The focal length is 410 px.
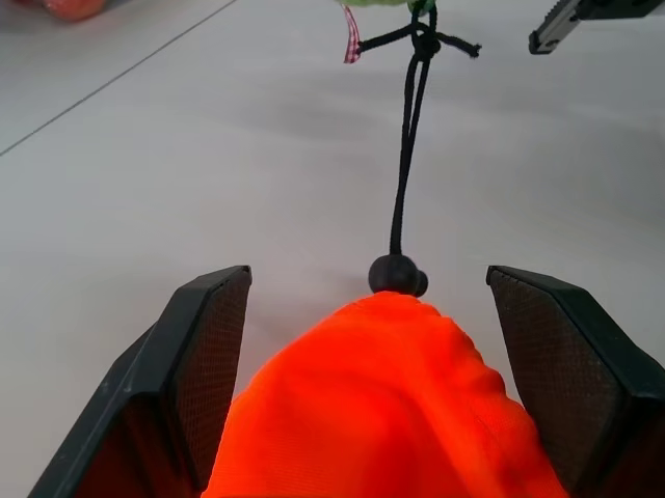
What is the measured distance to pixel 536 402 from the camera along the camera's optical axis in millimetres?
81

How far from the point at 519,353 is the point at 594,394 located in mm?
27

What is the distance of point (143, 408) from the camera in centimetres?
5.8

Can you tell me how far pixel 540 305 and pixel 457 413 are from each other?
29 millimetres

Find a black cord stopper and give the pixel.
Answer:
(397, 275)

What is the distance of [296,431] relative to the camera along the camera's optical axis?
0.098 meters

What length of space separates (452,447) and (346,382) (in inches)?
1.20

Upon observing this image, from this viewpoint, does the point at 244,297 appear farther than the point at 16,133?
No

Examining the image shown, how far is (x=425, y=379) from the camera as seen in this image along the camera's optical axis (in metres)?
0.095

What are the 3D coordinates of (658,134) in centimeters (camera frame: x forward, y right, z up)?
(22.4, 18.0, 6.4)

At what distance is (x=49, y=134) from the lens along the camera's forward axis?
9.37 inches

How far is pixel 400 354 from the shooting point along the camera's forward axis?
102 millimetres

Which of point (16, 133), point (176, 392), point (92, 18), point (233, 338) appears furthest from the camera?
point (92, 18)

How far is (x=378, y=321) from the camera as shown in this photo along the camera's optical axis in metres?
0.112

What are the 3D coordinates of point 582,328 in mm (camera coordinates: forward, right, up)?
(68, 42, -13)

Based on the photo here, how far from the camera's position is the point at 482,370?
0.096 metres

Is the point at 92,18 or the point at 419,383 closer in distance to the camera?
the point at 419,383

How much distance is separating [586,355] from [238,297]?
0.233 feet
